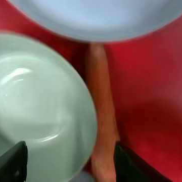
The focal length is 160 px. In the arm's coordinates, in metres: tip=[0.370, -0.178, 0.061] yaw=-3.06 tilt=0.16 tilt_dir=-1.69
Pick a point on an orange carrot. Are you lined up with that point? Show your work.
Orange carrot: at (102, 101)
Going straight down, the gripper lands at: (69, 116)
Error right in the image ≈ 0.027 m
Error up in the image ≈ 0.013 m
Image right, in the arm's axes = (cos(yaw), sin(yaw)) = (cos(-3.06), sin(-3.06)) = (-0.997, -0.082)
Image up, in the arm's axes = (-sin(yaw), cos(yaw)) = (0.082, -0.997)
Move = error right · image right + error up · image up = 0.027 · (-0.997, -0.082) + 0.013 · (0.082, -0.997) = (-0.026, -0.015) m
Target = tip + move = (0.370, -0.178) + (-0.026, -0.015) = (0.344, -0.193) m
Length of the move = √((-0.026)² + (-0.015)²) = 0.030 m
Lined up (within 0.02 m)? 0.030 ≥ 0.02, so no
